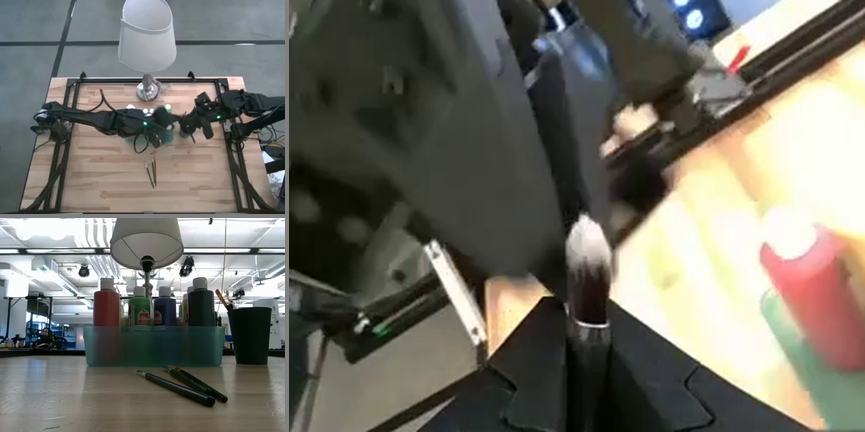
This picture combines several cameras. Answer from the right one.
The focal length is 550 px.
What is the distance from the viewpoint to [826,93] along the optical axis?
0.655m

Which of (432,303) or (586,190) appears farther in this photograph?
(432,303)

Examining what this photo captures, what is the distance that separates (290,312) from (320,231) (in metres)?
0.733

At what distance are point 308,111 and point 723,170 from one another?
59.6cm

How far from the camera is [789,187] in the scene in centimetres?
60.1

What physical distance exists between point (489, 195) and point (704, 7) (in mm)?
2512

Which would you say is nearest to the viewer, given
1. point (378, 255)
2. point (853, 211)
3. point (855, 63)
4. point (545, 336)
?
point (545, 336)

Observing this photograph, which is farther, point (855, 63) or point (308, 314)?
point (308, 314)

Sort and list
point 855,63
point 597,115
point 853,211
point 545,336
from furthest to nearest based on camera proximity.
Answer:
point 855,63
point 853,211
point 597,115
point 545,336

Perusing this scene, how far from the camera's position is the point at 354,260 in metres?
0.164

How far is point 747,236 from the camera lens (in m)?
0.592

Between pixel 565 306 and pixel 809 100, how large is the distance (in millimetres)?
649

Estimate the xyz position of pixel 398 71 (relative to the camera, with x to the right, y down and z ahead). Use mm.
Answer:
(-40, -32, 122)

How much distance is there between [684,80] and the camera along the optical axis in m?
0.693

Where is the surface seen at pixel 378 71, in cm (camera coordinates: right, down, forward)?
(-4.5, -3.3, 12.3)

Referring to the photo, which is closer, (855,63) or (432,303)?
(855,63)

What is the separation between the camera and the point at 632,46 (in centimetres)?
61.8

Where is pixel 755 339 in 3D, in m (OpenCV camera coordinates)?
(0.162, 0.113, 0.512)

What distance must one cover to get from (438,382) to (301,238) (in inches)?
84.00

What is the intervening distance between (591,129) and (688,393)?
59 millimetres

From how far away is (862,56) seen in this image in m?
0.659

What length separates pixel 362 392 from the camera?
7.821ft

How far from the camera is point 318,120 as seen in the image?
127 millimetres
